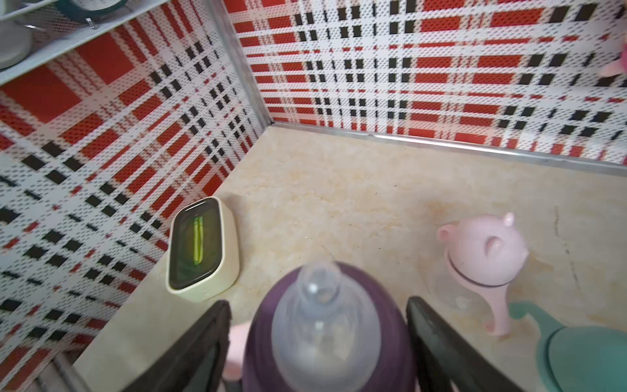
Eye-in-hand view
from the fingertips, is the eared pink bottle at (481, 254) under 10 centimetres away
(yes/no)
No
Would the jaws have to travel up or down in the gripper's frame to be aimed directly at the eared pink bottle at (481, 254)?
Down
